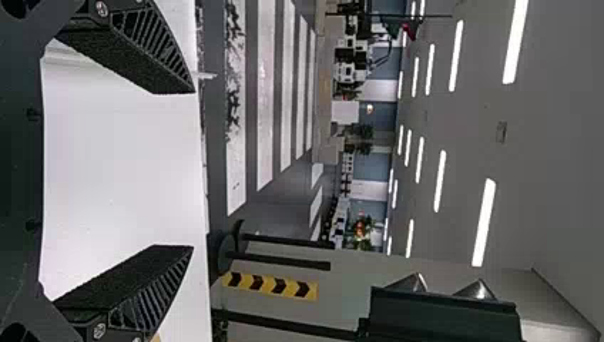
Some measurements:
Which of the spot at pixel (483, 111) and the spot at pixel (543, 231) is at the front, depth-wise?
the spot at pixel (543, 231)
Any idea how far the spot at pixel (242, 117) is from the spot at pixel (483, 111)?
3.41 m
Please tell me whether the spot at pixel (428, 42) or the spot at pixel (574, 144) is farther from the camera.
the spot at pixel (428, 42)
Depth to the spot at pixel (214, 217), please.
2.36 m
